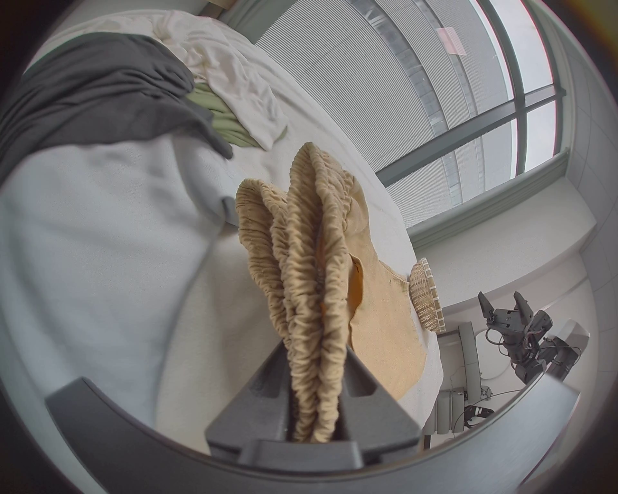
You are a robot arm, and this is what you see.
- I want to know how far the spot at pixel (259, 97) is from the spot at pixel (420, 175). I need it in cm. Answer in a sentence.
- That's roughly 149.1 centimetres.
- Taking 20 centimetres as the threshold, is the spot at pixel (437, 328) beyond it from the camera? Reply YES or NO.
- YES
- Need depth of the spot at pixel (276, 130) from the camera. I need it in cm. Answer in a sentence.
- The depth is 22.0 centimetres.
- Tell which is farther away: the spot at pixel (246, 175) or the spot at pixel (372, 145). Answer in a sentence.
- I'd go with the spot at pixel (372, 145).
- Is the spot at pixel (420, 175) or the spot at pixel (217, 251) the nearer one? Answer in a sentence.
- That would be the spot at pixel (217, 251).
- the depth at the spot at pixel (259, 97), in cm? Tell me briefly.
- Roughly 19.1 centimetres.
